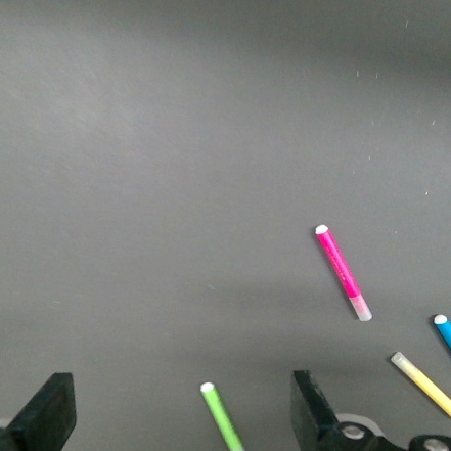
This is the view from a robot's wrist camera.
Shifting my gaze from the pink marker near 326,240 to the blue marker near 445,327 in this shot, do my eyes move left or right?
right

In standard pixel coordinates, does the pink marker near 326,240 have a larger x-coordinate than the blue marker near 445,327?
no

